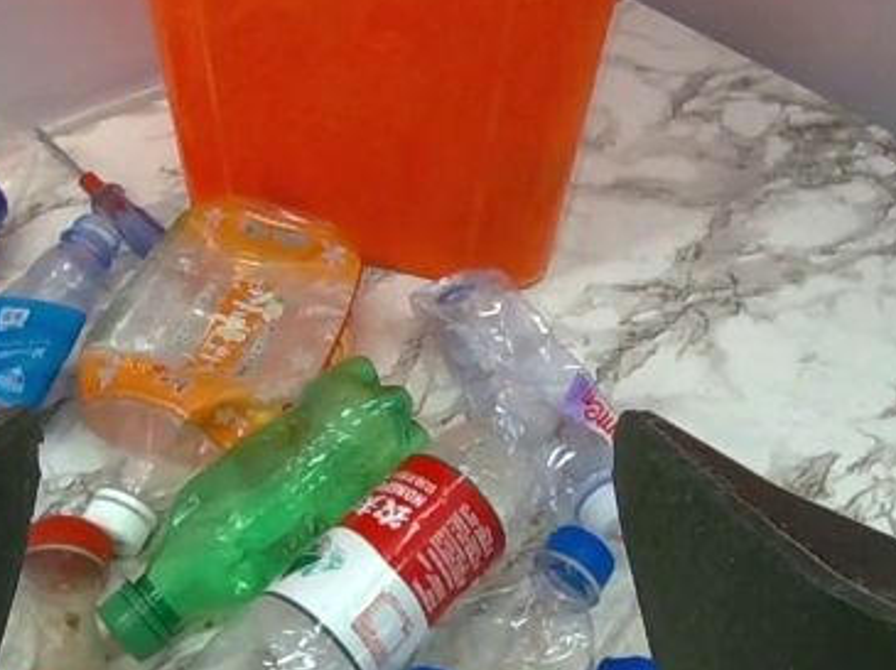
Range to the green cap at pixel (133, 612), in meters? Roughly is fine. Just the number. 0.39
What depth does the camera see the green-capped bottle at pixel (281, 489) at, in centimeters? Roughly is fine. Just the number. 41
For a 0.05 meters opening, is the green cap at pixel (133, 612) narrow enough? yes
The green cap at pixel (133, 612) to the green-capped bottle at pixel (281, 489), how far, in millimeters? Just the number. 77
